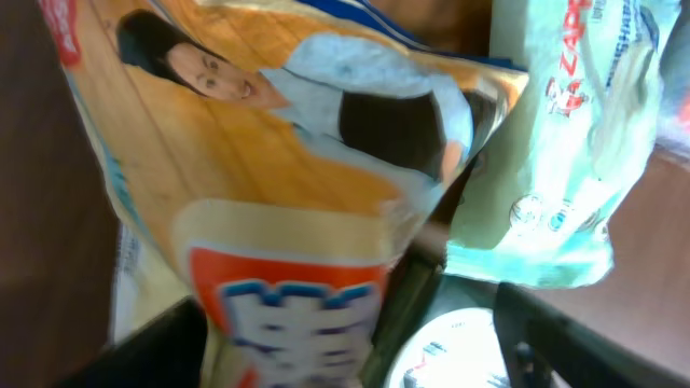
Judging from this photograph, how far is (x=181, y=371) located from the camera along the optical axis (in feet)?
0.253

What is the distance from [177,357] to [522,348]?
7.1 centimetres

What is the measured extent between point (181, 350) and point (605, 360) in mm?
80

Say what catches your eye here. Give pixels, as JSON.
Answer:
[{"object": "pale green wrapper", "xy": [555, 141]}]

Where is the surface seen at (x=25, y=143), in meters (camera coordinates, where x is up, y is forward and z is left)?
(0.016, 0.111, 0.101)

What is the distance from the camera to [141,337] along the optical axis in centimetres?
6.8

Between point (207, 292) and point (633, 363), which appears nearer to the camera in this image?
point (633, 363)

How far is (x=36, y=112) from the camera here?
0.111m

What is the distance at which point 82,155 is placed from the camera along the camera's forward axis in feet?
0.379

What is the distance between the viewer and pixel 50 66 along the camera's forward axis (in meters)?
0.112

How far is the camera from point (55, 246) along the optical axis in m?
0.115

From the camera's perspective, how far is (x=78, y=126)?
0.376 feet

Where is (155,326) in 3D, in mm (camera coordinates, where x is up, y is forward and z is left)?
(-28, 73, 39)

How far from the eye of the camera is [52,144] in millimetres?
112

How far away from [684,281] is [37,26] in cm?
29.0

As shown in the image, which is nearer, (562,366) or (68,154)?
(562,366)

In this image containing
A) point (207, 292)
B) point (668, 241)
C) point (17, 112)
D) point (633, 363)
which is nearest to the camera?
point (633, 363)

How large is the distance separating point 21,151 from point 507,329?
148 millimetres
